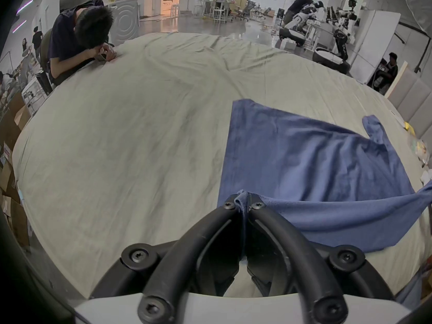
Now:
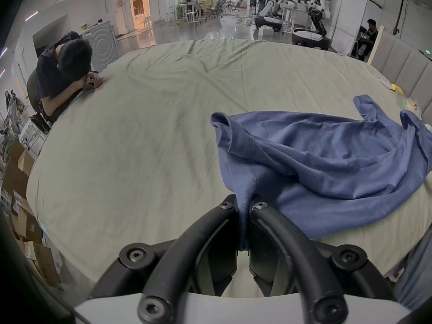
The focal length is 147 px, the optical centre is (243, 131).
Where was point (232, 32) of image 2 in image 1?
[254, 39]
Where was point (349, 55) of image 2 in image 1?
[367, 84]
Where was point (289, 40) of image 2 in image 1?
[310, 58]
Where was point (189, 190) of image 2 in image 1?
[185, 204]
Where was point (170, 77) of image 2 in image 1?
[187, 67]
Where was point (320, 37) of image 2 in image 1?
[340, 61]
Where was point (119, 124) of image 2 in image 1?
[120, 105]
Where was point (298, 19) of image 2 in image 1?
[322, 38]
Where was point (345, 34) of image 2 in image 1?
[365, 62]
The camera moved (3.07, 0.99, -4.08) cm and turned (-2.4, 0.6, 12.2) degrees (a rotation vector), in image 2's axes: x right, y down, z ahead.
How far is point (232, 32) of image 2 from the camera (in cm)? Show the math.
Same point in image 1: (254, 39)
Lens distortion: too large to triangulate
Estimated depth ≈ 303.4 cm
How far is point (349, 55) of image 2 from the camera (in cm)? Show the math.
Same point in image 1: (367, 84)
Lens distortion: too large to triangulate
Estimated depth ≈ 203.5 cm
